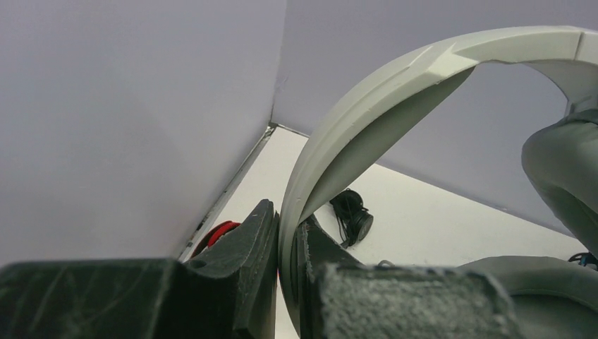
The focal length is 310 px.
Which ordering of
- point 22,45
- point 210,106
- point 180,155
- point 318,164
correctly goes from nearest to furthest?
point 318,164 → point 22,45 → point 180,155 → point 210,106

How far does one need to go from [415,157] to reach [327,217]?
0.309 m

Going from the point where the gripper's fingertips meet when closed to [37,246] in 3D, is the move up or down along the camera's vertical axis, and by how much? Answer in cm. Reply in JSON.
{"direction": "down", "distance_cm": 5.4}

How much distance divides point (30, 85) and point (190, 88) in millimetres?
225

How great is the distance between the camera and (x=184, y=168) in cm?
52.4

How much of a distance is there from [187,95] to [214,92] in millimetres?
81

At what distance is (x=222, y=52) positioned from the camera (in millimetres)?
494

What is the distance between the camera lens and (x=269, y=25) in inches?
24.77

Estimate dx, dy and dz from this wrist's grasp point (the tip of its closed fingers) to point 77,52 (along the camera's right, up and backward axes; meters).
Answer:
(-0.184, 0.121, -0.110)

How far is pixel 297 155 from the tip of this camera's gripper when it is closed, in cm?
71.0

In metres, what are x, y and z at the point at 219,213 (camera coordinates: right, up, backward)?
(-0.177, -0.092, -0.696)

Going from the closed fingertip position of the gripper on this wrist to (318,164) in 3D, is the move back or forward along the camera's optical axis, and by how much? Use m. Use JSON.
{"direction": "back", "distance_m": 0.050}

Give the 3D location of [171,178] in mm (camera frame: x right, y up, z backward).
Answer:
(-205, -8, -495)

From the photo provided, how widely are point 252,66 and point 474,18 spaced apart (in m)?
0.439

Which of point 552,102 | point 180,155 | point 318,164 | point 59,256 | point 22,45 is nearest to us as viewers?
point 318,164

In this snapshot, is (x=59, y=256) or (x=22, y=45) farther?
(x=59, y=256)

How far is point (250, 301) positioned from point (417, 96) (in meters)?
0.077

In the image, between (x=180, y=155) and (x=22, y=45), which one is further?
(x=180, y=155)

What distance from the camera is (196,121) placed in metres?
0.501

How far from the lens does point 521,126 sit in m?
0.677

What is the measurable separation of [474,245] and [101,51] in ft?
2.751

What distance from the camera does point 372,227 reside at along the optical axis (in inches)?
29.06

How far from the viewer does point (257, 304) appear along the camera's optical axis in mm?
73

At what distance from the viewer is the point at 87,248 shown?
36.7 centimetres

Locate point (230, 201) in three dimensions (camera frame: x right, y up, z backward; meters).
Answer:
(-0.156, -0.067, -0.720)

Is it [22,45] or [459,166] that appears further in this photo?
[459,166]

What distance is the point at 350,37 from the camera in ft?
2.233
